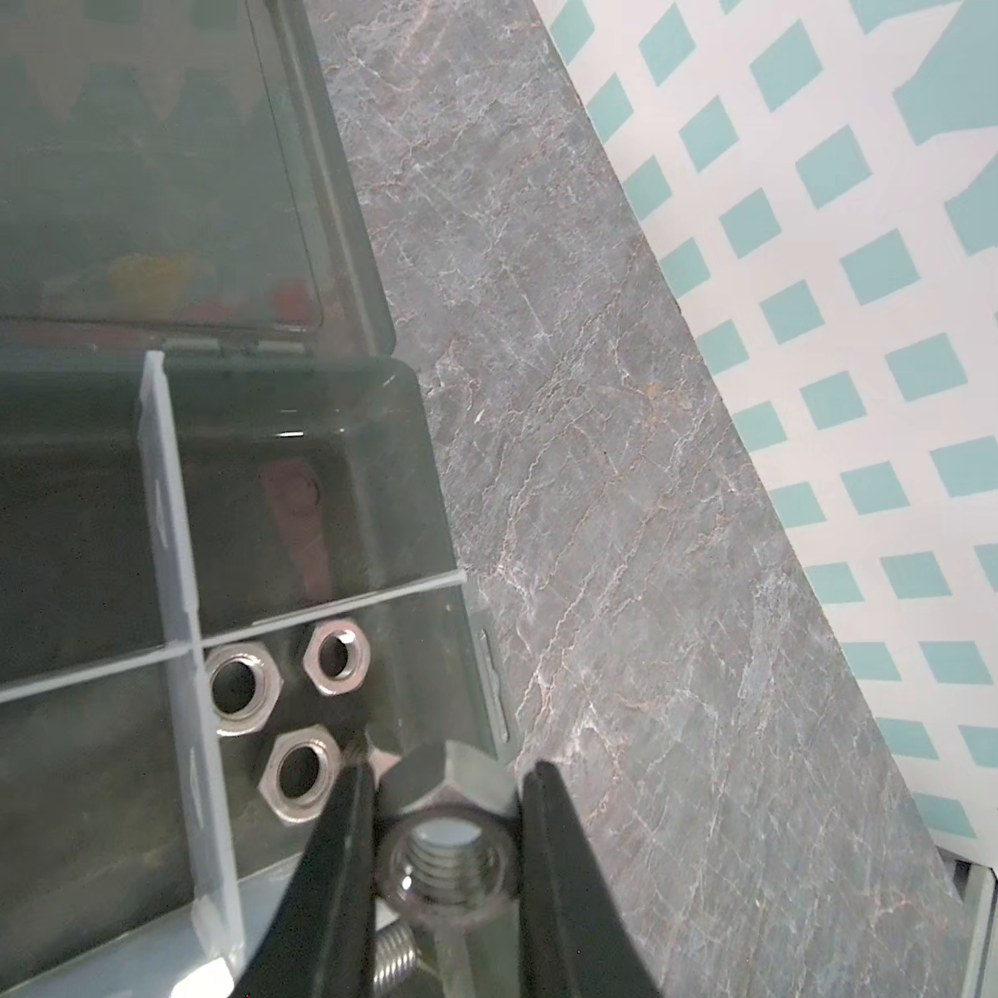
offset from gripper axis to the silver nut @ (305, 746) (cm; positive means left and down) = [4, 6]
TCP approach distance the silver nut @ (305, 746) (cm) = 6
